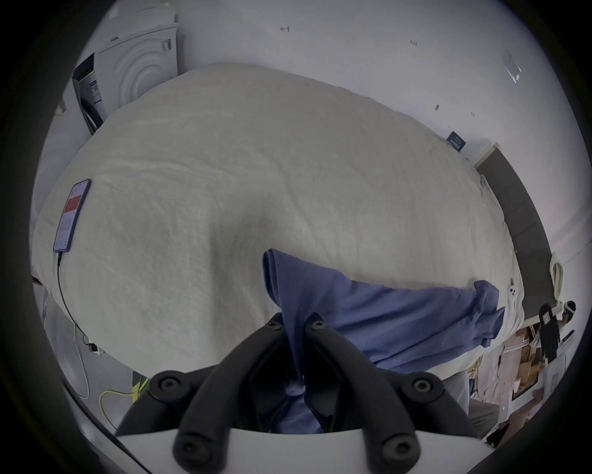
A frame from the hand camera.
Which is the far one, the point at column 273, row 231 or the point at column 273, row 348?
The point at column 273, row 231
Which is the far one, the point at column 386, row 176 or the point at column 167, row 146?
The point at column 386, row 176
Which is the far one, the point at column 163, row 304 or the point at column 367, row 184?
The point at column 367, row 184
